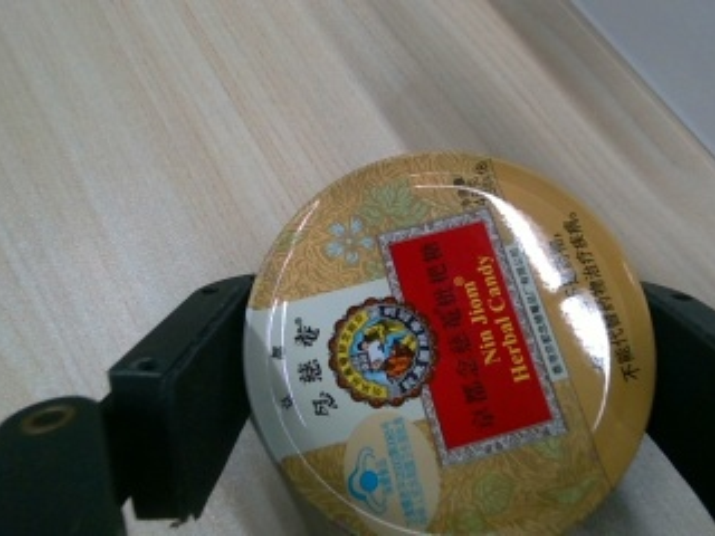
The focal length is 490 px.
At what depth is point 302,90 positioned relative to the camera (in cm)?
12.6

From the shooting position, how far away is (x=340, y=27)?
0.131 meters

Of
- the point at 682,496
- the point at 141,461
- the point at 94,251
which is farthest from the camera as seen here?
the point at 94,251

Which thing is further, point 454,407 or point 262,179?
point 262,179

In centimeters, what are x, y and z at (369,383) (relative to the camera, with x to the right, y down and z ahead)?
(0.2, 1.7, 7.1)

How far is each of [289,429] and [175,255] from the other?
6.1 centimetres

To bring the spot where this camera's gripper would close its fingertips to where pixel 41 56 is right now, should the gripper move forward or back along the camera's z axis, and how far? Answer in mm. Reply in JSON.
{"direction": "forward", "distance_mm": 23}

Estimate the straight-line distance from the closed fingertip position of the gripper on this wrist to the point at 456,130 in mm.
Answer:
43

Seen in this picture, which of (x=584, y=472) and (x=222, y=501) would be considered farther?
(x=222, y=501)

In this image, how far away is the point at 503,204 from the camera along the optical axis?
3.04 inches

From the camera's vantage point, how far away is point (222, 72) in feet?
0.425

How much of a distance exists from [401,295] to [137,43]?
0.110m

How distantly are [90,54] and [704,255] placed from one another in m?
0.163

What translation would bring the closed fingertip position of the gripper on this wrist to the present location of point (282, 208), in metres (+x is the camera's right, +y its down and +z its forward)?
(-0.034, -0.021, 0.005)

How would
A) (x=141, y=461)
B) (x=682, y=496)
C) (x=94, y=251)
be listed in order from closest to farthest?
(x=141, y=461) → (x=682, y=496) → (x=94, y=251)

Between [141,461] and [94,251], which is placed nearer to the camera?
[141,461]

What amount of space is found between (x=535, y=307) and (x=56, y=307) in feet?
0.339

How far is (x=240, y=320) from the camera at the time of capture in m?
0.083

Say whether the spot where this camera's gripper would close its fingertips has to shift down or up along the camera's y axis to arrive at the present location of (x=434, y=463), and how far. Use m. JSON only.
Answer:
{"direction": "down", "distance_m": 0.021}

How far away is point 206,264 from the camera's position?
11.4 cm

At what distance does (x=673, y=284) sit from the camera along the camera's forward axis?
0.345 ft

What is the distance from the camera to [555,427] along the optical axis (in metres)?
0.068

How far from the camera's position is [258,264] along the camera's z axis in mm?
113

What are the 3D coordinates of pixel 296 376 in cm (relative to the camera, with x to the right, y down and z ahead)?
(-0.9, 1.6, 7.2)

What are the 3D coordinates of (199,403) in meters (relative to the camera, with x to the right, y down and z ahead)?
(-0.022, 0.019, 0.069)
